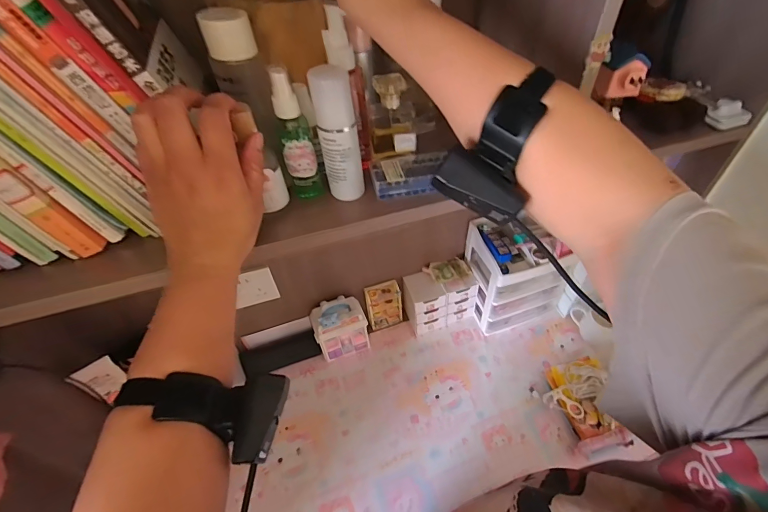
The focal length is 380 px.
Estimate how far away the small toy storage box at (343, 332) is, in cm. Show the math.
Edge pixels: (331, 300), (349, 355)
Physical span: about 13.1 cm
Apparent span = sqrt((349 - 331)^2 + (355 - 300)^2) = 58 px
Depth = focal length * physical span / apparent span = 380 * 13.1 / 58 = 85.8 cm
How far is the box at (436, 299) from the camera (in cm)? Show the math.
Edge pixels: (404, 299), (477, 299)
Physical span: about 17.8 cm
Apparent span = 477 - 404 = 73 px
Depth = focal length * physical span / apparent span = 380 * 17.8 / 73 = 92.7 cm
